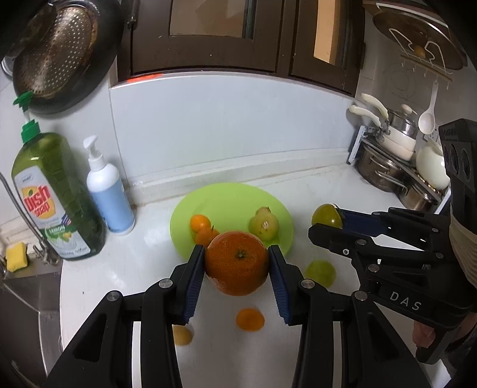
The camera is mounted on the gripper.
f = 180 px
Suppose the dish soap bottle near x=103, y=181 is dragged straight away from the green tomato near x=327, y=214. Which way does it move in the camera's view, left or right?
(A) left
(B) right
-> (A)
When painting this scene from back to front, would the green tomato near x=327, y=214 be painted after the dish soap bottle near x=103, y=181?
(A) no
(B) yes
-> (B)
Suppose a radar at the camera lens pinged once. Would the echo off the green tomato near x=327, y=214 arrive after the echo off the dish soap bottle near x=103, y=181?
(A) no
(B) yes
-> (A)
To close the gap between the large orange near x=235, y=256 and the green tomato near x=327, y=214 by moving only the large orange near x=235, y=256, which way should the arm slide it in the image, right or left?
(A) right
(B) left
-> (A)
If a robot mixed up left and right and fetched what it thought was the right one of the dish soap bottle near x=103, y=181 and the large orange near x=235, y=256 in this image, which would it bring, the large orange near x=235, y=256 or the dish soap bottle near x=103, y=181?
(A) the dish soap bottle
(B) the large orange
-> (A)
